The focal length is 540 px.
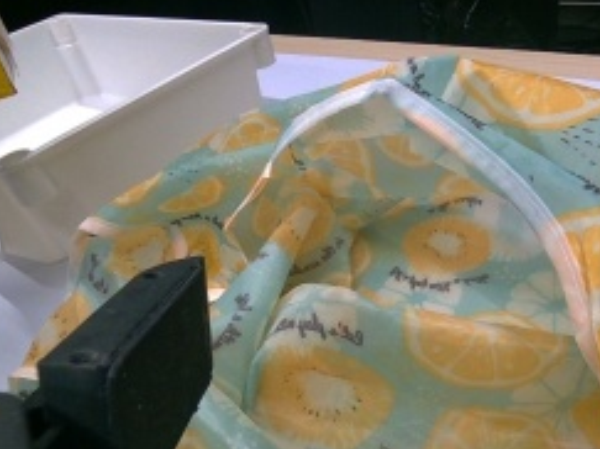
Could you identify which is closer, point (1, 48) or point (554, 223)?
point (554, 223)

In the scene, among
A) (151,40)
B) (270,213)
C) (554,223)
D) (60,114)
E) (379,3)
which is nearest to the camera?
(554,223)

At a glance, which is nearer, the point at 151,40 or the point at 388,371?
the point at 388,371

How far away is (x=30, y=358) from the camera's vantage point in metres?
0.237

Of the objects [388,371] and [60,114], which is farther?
[60,114]

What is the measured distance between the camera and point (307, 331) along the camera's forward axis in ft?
0.541

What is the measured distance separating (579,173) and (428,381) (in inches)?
3.15

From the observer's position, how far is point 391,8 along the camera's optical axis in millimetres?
1632

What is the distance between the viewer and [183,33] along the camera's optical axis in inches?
17.29

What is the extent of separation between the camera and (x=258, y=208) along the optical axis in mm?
217

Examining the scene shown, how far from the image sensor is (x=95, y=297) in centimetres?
25.5

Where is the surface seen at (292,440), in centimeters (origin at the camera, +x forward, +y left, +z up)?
(17.4, 0.2, -7.1)

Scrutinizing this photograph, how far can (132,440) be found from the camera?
0.231 ft

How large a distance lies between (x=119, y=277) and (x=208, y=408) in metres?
0.113

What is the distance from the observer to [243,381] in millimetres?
176

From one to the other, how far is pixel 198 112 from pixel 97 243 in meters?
0.131

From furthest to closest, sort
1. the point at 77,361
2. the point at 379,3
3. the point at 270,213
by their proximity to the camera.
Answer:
1. the point at 379,3
2. the point at 270,213
3. the point at 77,361

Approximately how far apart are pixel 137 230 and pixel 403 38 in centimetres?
159.9

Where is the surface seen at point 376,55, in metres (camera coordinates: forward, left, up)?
(0.515, -0.074, 0.161)

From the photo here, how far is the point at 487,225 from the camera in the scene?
0.257 meters

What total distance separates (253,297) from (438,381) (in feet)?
0.228

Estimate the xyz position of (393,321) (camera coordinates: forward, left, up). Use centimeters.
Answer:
(15.8, -2.8, -2.9)

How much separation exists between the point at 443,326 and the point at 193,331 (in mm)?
92
